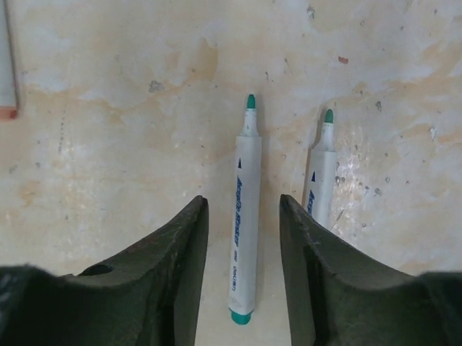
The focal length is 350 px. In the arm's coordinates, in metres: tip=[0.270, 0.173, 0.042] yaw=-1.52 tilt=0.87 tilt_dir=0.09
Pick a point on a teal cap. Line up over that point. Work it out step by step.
Teal cap: pixel (242, 319)
Going straight down, the gripper lands at: (246, 197)
Offset right in the picture ≈ -0.002 m
Offset up in the picture ≈ -0.062 m
Picture right, in the arm's axes = (cos(yaw), sin(yaw)) = (cos(-1.52), sin(-1.52)) = (0.051, -0.999)
Picture up, in the arm's axes = (-sin(yaw), cos(yaw)) = (0.999, 0.051)
Move = offset right · picture right + offset up · picture up = -0.002 · (0.051, -0.999) + (-0.062) · (0.999, 0.051) = (-0.062, -0.001) m
Target = tip + move = (0.270, 0.173) + (-0.062, -0.001) = (0.208, 0.172) m
Distance to move = √((-0.062)² + (-0.001)²) = 0.062 m
Lined up before moving (within 0.02 m)? 0.062 ≥ 0.02, so no
